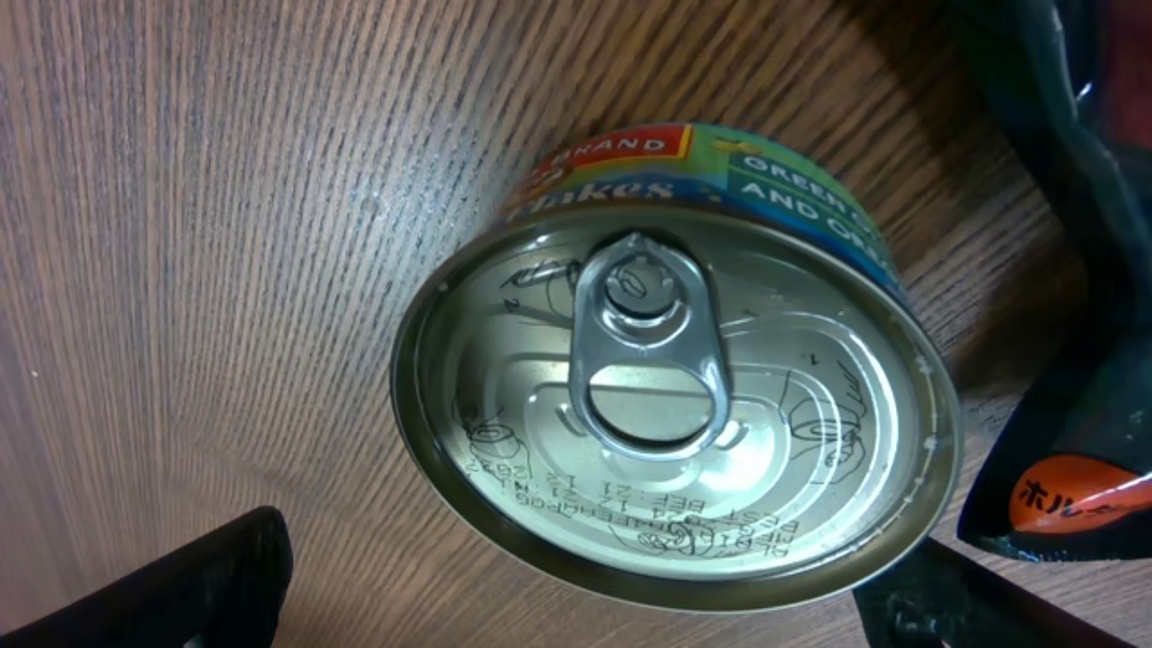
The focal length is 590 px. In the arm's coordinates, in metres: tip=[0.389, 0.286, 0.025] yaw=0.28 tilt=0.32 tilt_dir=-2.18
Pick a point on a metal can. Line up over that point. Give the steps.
Metal can: pixel (674, 395)
Where the gripper would land: (574, 520)
Gap right in the image ≈ 0.013 m
Gap up in the image ≈ 0.031 m
Image right, in the arm's axes = (cos(yaw), sin(yaw)) = (cos(0.28), sin(0.28)) = (0.961, 0.276)
Image up, in the arm's axes = (-sin(yaw), cos(yaw)) = (-0.276, 0.961)
Move = gap right × image right + gap up × image up = 0.013 × (0.961, 0.276) + 0.031 × (-0.276, 0.961) = (0.004, 0.033) m
New position = tip + move = (0.389, 0.286) + (0.004, 0.033) = (0.393, 0.319) m
Distance to move = √(0.004² + 0.033²) = 0.033 m
Already lined up (within 0.02 m)? 0.033 ≥ 0.02, so no
